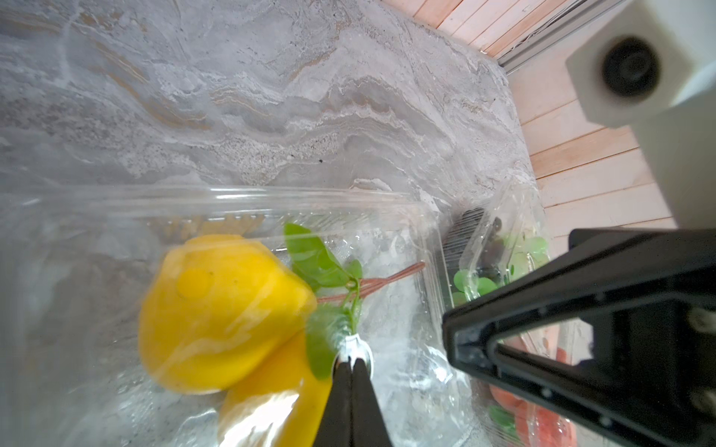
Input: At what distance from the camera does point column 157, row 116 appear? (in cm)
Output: 13.3 centimetres.
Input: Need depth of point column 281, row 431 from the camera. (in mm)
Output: 95 millimetres.
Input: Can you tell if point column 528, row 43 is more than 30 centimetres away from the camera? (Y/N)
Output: Y.
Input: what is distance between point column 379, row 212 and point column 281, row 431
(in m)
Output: 0.162 metres.
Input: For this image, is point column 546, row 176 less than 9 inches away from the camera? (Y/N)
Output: N.
